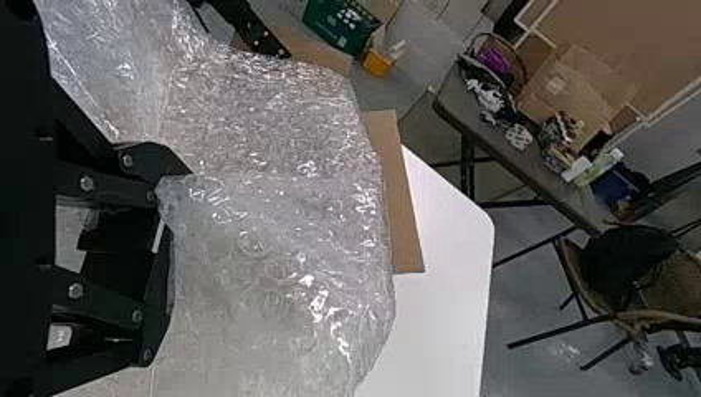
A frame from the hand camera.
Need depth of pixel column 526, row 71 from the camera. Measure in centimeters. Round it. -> 291 centimeters.
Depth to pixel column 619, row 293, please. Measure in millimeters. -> 1669 millimeters.
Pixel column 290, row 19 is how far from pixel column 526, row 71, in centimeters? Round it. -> 195 centimeters.
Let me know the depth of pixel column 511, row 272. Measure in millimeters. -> 2236 millimeters.
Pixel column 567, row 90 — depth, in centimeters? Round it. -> 154 centimeters.
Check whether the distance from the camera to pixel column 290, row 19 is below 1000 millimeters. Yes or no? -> No.
